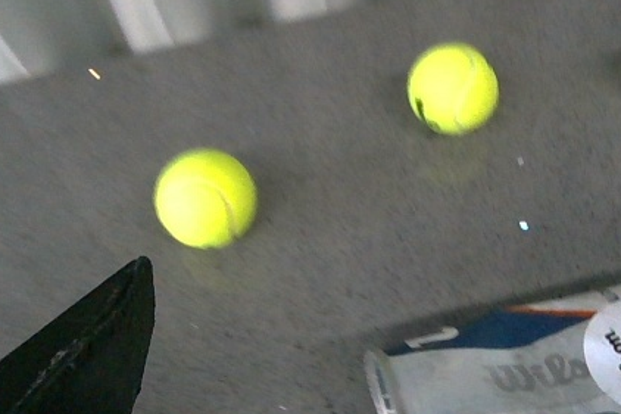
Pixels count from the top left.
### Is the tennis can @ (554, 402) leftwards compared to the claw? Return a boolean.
false

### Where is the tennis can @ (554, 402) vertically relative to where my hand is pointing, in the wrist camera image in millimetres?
down: 174 millimeters

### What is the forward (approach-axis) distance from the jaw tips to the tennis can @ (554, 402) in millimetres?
~109 millimeters

